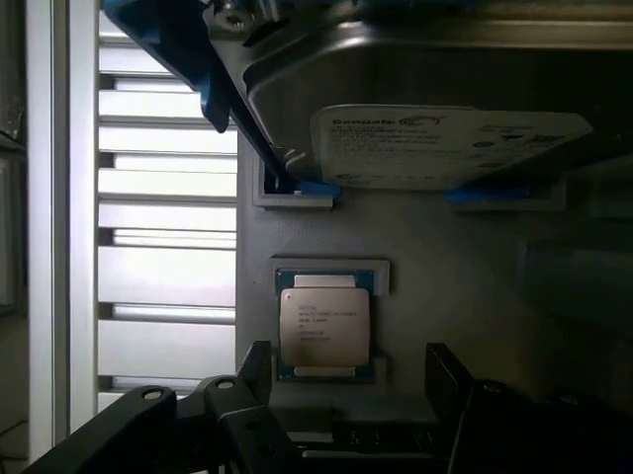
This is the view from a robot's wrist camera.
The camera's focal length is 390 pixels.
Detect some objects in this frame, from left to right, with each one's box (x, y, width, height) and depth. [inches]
silver hard drive: [204, 0, 429, 190], 2.6 in
silver CPU processor: [280, 276, 91, 99], 7.2 in

